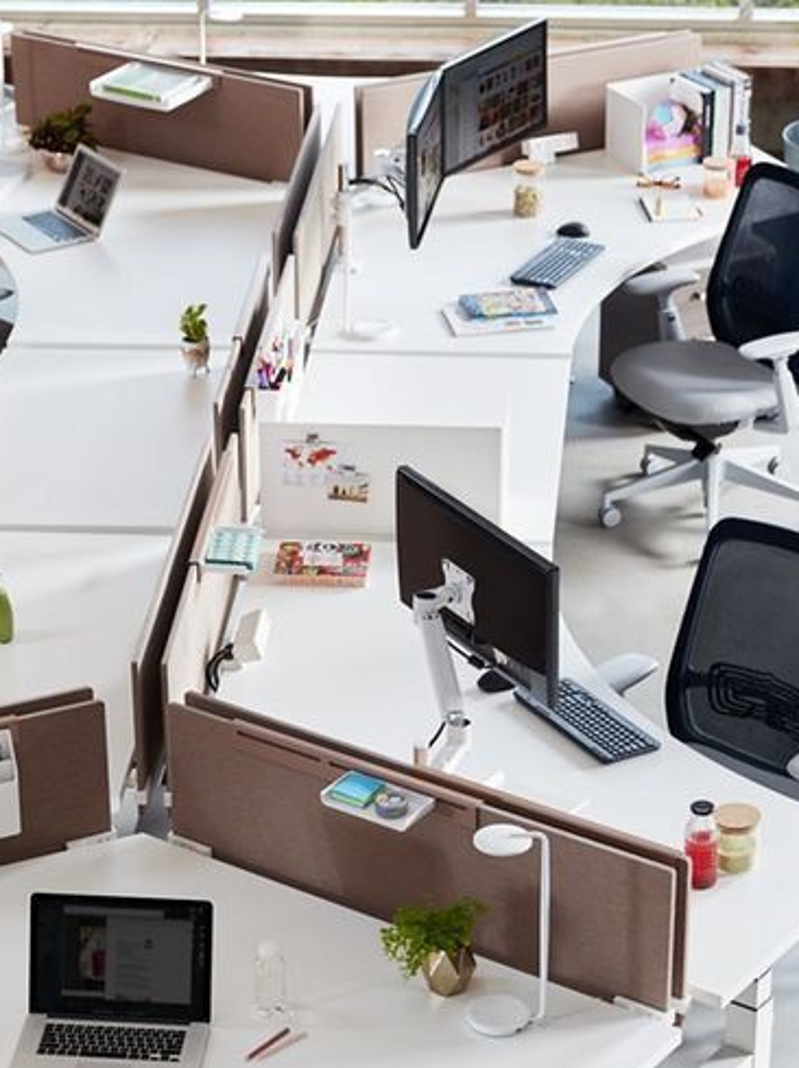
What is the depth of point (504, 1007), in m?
4.465
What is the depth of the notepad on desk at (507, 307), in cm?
711.7
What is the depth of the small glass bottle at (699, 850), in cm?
479.7
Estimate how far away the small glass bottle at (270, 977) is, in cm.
455.5
